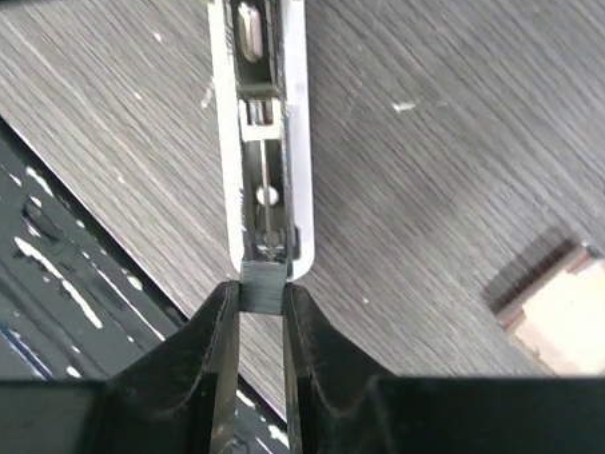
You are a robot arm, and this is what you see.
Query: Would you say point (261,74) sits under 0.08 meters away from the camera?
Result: Nope
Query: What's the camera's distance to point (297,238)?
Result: 155 millimeters
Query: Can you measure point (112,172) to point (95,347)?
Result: 73 millimeters
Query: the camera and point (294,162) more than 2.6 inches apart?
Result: Yep
